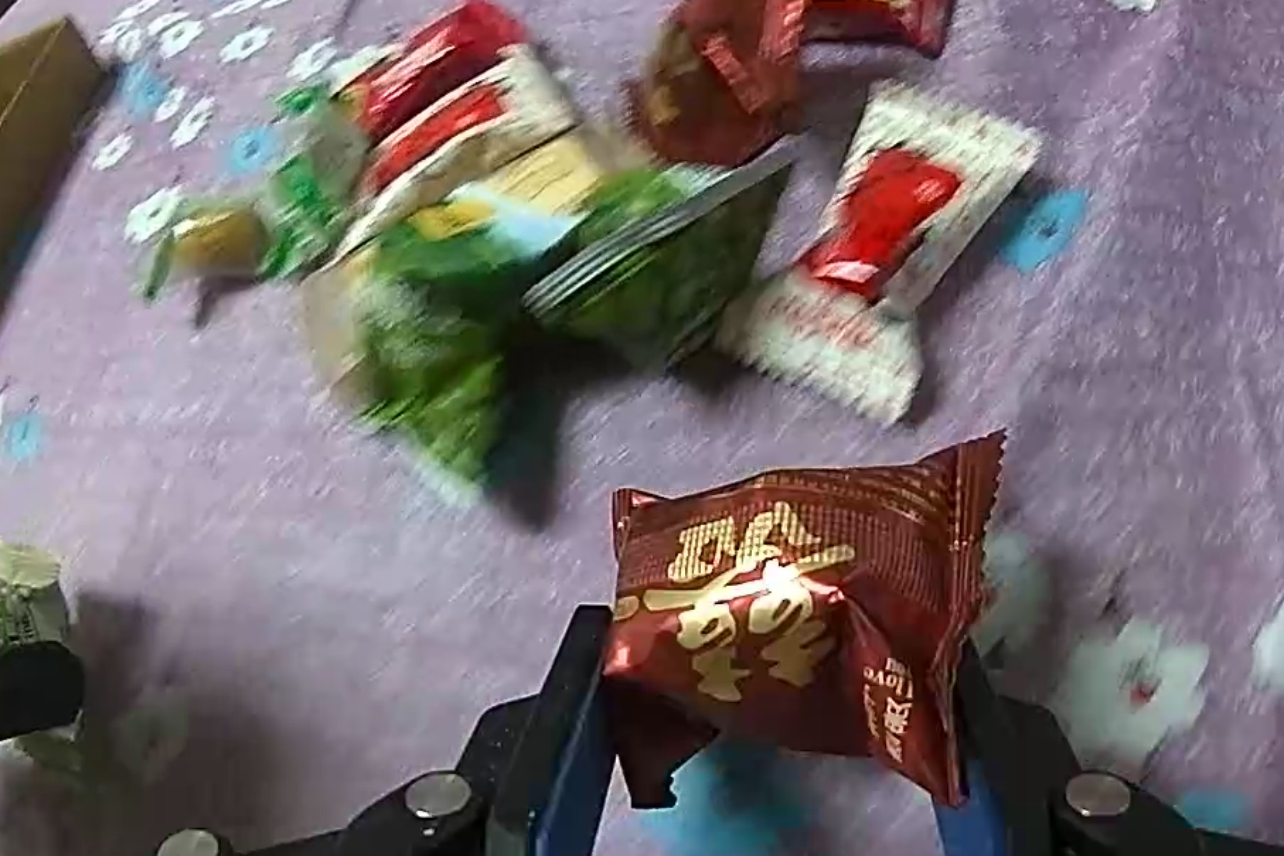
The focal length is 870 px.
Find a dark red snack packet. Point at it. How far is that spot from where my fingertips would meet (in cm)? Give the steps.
Where the fingertips would meet: at (773, 643), depth ≈ 12.9 cm
Dark red snack packet: at (789, 606), depth ≈ 9.4 cm
Ahead = object depth - fingertip depth = 9.4 - 12.9 = -3.5 cm
Right of the fingertips ≈ 0.1 cm
Down from the fingertips ≈ -1.4 cm
Straight-line distance = √(ahead² + right² + down²) = √((-3.5)² + 0.1² + (-1.4)²) = 3.8 cm
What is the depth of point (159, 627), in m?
0.159
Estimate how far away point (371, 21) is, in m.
0.253
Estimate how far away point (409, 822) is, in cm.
7.1
